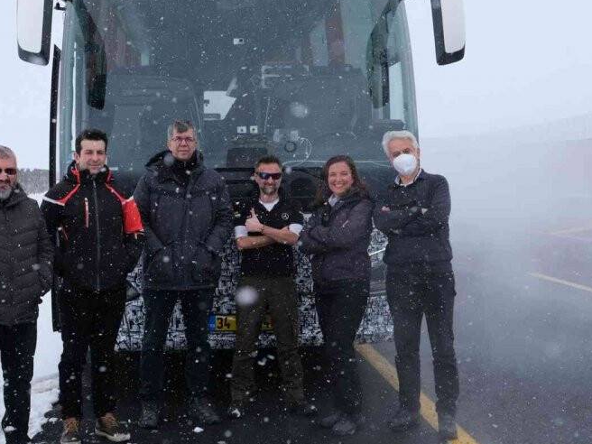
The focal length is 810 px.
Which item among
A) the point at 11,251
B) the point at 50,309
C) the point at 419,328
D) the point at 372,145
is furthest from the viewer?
the point at 50,309

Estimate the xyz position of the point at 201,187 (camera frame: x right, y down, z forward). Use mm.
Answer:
(-610, -225, 5205)

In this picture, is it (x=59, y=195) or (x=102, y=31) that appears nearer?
(x=59, y=195)

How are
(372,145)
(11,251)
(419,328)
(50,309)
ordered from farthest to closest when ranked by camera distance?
(50,309)
(372,145)
(419,328)
(11,251)

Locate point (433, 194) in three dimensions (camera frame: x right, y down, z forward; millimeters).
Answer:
(845, -170, 4994)

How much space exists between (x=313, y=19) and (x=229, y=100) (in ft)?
3.08

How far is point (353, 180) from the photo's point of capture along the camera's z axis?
5.25 m

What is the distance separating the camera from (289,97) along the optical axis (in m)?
6.02

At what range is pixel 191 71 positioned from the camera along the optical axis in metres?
5.97

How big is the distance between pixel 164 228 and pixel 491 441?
2.38 meters

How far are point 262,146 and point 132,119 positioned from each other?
976 millimetres

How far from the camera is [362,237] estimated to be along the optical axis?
517 centimetres

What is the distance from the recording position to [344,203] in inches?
204

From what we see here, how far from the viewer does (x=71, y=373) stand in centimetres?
496

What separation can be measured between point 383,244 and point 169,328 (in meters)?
1.60

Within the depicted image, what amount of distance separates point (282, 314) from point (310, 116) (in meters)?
1.54

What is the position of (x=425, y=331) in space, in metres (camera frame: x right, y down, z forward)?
(1.28, 1.08, 8.07)

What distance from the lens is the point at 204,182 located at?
5216mm

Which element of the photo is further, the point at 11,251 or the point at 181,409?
the point at 181,409

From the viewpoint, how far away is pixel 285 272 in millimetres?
5425

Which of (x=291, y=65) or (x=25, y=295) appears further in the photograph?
(x=291, y=65)

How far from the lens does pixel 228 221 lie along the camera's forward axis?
17.4 feet

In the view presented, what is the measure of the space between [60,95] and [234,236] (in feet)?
5.52
